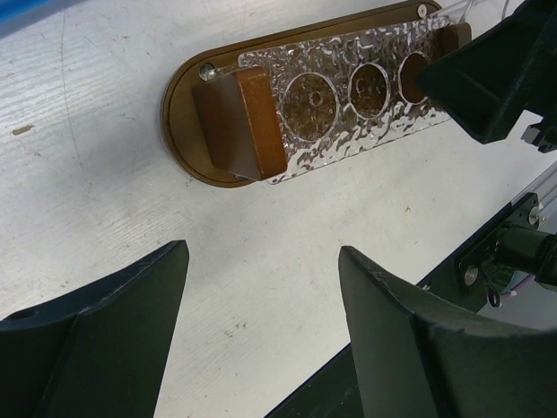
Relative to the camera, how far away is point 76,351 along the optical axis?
2.71 inches

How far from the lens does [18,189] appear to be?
0.737 feet

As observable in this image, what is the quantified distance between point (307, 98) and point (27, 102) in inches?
6.91

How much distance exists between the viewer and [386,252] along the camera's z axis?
41.4 centimetres

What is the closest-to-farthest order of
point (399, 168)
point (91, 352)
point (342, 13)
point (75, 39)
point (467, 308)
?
1. point (91, 352)
2. point (75, 39)
3. point (342, 13)
4. point (399, 168)
5. point (467, 308)

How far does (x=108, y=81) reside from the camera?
0.238m

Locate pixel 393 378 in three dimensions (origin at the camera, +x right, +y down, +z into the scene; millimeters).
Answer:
(26, 39, 81)

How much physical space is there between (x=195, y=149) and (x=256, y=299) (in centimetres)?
15.9

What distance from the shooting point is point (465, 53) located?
213mm

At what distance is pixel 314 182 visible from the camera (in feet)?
1.120

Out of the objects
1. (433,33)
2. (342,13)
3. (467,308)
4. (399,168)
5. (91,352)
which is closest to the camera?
(91,352)

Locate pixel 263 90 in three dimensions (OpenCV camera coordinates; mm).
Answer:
(-8, -61, 182)

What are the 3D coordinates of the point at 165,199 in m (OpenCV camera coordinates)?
(-0.088, -0.007, 0.273)

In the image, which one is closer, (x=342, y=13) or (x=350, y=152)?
(x=350, y=152)

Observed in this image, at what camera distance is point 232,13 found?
10.62 inches

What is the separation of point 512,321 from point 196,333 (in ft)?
1.919

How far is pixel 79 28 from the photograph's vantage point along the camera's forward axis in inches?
8.79

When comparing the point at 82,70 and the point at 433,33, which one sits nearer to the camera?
the point at 82,70

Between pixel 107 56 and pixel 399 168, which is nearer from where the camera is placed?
pixel 107 56

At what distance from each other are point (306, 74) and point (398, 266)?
0.300 m

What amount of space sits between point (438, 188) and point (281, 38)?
0.279 metres

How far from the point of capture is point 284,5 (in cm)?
28.9

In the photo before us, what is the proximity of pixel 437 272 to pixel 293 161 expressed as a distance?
13.75 inches
